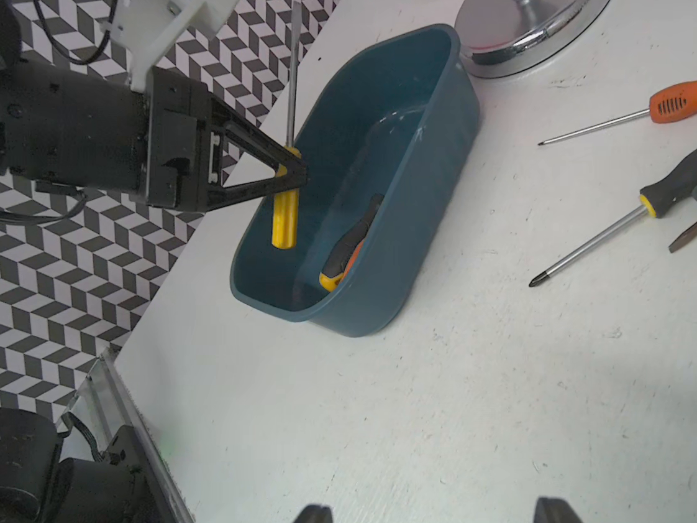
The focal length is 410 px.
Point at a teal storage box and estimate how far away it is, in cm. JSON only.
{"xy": [389, 129], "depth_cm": 40.5}
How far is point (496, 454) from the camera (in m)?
0.22
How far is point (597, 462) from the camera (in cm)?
19.0
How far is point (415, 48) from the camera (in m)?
0.34
